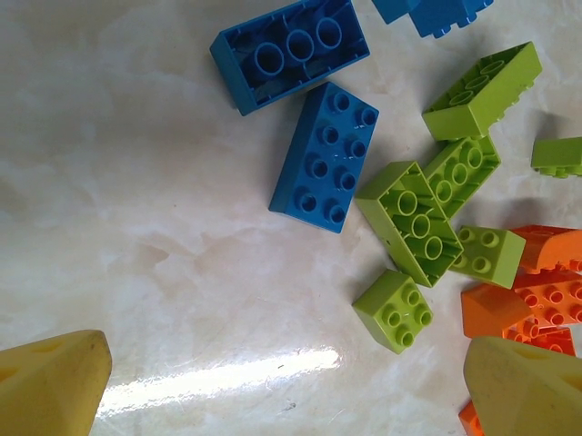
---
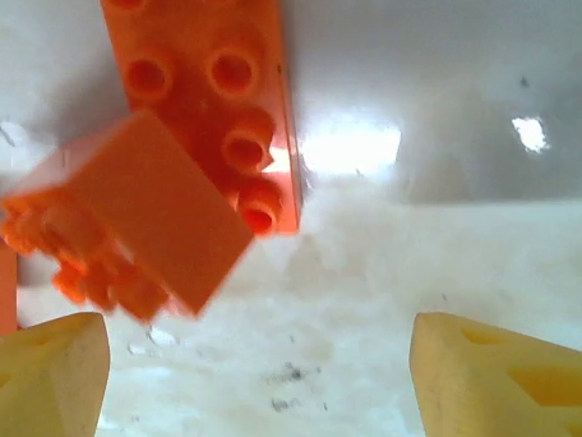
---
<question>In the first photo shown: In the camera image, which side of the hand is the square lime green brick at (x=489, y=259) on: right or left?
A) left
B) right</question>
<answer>B) right</answer>
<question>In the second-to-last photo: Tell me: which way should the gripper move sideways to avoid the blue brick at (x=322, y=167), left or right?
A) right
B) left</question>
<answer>B) left</answer>
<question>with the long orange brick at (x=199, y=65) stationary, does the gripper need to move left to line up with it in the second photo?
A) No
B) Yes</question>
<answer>B) Yes</answer>
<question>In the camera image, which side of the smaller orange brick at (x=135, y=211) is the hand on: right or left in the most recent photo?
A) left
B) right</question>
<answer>B) right</answer>
